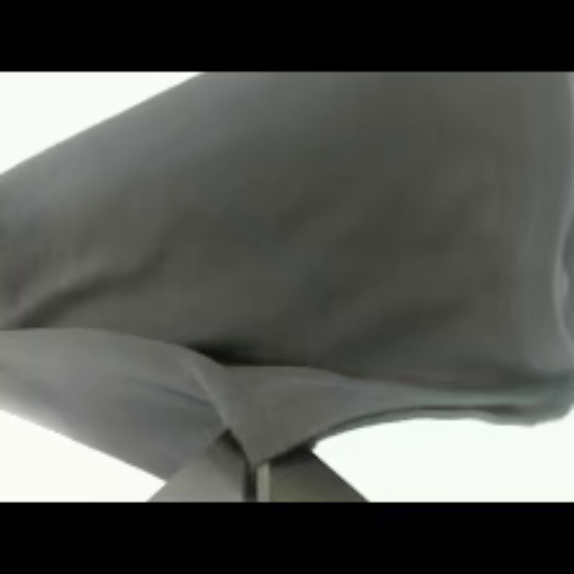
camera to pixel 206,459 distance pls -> 152 mm.
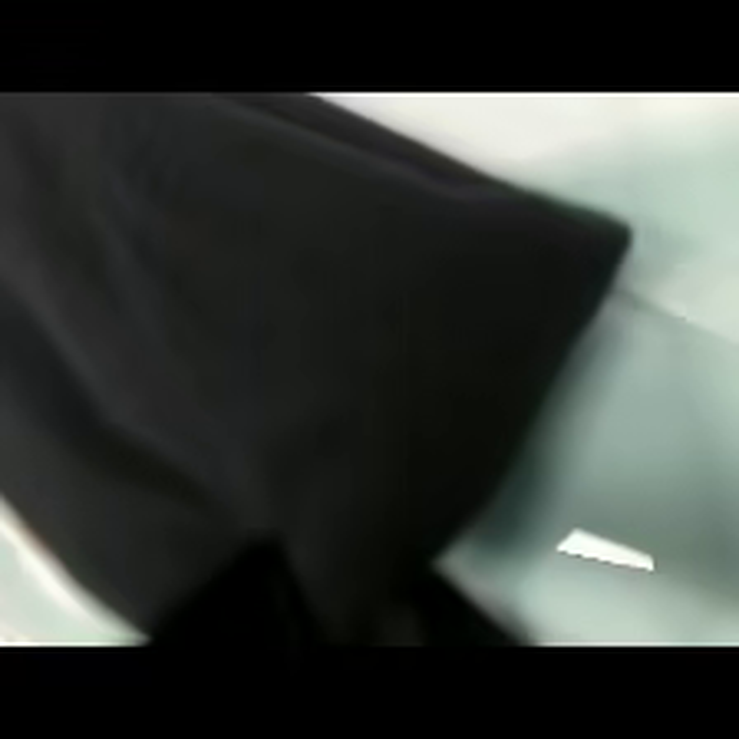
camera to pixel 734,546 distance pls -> 138 mm.
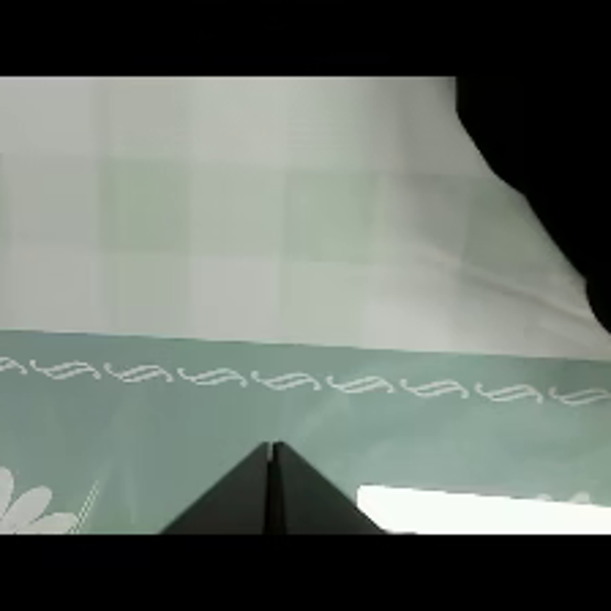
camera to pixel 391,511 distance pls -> 352 mm.
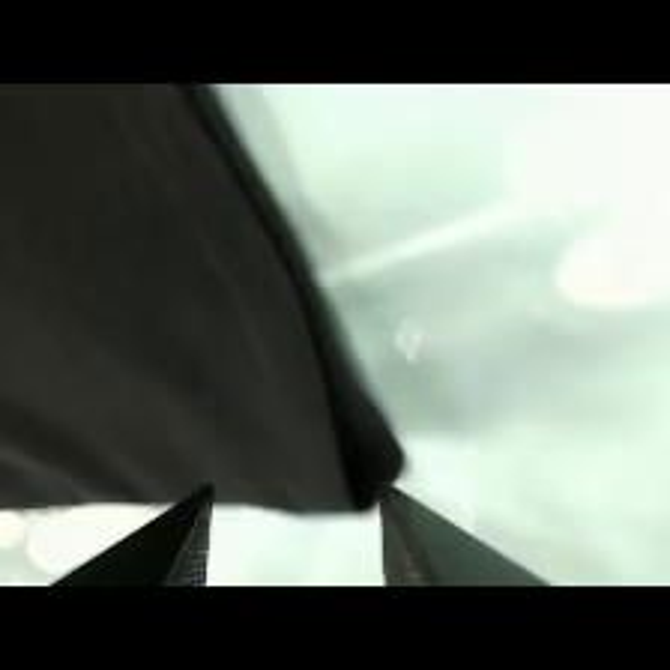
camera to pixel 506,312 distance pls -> 151 mm.
